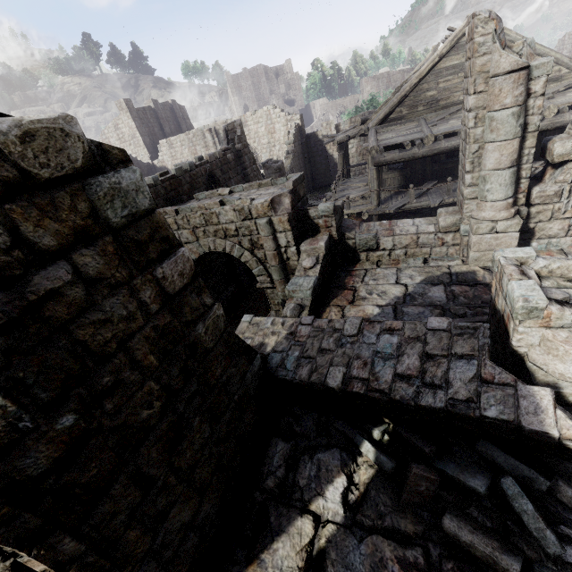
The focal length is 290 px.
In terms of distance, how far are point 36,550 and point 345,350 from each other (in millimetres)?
3902

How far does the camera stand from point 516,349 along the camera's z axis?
3719mm

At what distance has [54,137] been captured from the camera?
2160 millimetres

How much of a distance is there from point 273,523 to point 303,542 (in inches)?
18.4

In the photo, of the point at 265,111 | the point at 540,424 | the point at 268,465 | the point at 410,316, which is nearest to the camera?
the point at 540,424

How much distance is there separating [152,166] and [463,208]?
125 ft

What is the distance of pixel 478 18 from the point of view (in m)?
5.57

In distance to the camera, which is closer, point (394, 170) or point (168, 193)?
point (168, 193)

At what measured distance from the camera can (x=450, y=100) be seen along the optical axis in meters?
13.1

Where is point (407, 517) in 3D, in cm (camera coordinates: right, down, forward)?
(154, 292, 360)

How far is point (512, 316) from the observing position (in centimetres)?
366

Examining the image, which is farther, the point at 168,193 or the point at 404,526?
the point at 168,193

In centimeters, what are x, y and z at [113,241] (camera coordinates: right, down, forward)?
(-158, -41, 262)

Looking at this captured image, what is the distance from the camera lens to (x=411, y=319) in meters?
6.59

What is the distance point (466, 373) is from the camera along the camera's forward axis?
3.54 meters

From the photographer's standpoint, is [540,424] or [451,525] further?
[451,525]

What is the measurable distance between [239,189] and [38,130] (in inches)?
338

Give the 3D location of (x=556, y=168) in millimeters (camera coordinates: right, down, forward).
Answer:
(6444, -2801, 6816)

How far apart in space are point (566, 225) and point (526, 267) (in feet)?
16.0

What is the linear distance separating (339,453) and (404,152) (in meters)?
12.4

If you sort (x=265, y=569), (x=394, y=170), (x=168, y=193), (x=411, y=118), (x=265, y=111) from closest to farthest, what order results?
(x=265, y=569) < (x=168, y=193) < (x=411, y=118) < (x=394, y=170) < (x=265, y=111)

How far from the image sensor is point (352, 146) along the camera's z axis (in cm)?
3078

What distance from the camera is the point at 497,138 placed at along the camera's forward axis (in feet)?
20.5
